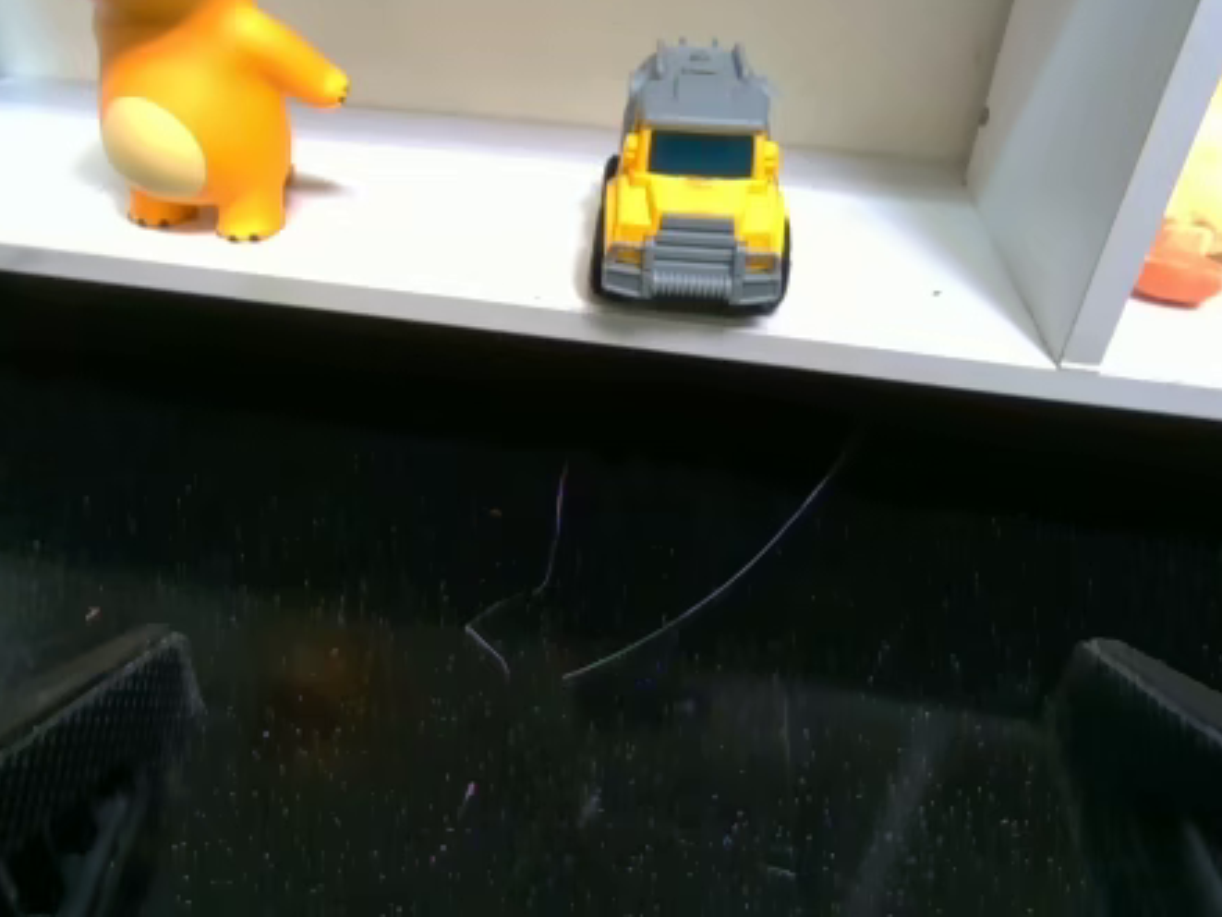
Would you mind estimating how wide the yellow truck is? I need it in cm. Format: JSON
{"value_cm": 5.3}

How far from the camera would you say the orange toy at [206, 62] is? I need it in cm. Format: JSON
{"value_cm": 30.0}

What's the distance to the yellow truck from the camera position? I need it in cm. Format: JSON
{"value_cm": 26.8}

